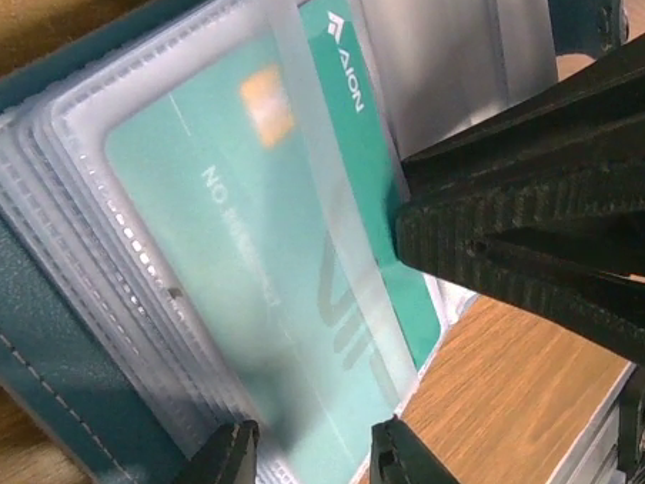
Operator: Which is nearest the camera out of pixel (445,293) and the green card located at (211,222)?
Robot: The green card located at (211,222).
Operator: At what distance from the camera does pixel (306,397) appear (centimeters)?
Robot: Roughly 10 cm.
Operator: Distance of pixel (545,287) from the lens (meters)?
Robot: Roughly 0.11 m.
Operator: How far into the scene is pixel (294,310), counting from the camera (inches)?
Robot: Roughly 4 in.
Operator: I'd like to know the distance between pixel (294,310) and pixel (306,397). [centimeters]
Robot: Roughly 2 cm.
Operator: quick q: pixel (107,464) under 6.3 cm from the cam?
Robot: No.
